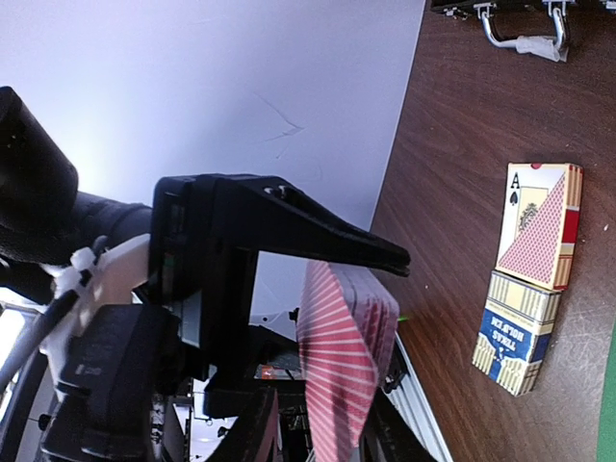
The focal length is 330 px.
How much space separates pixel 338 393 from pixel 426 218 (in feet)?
1.117

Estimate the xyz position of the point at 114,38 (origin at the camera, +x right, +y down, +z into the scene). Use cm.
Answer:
(-31.4, -30.2, 38.8)

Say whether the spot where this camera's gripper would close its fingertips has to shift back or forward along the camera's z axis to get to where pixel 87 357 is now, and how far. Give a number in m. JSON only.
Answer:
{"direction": "back", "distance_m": 0.036}

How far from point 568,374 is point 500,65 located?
0.284 meters

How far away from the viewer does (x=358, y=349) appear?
3.54 inches

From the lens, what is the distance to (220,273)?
0.127 m

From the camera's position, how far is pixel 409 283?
0.432 meters

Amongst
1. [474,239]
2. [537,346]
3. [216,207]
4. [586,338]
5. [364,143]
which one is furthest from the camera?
[364,143]

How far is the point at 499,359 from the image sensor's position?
0.231m

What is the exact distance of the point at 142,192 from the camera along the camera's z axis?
0.546 meters

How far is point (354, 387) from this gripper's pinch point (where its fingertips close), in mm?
13

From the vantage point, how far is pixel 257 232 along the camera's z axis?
4.49 inches

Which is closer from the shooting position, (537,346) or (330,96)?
(537,346)

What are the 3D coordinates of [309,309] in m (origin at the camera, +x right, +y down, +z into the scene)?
(-0.001, 0.034, 0.136)

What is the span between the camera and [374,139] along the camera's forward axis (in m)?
0.536

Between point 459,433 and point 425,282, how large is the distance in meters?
0.191

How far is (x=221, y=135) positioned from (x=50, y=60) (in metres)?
0.352

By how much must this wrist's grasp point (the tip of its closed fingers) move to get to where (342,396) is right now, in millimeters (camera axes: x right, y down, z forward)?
(8, -2, 2)

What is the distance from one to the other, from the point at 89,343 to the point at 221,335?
96 mm

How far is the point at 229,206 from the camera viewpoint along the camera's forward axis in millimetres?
111

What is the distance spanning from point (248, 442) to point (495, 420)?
29.1 cm

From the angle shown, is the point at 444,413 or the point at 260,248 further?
the point at 444,413

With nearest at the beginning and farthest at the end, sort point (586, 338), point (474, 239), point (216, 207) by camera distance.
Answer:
point (216, 207) → point (586, 338) → point (474, 239)

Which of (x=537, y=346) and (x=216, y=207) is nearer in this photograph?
(x=216, y=207)

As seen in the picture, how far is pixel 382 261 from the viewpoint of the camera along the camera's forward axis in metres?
0.124

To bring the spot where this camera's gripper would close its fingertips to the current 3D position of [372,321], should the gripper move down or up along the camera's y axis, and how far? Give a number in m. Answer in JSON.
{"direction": "up", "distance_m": 0.027}

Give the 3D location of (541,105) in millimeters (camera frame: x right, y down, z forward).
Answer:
(193, -104, 216)
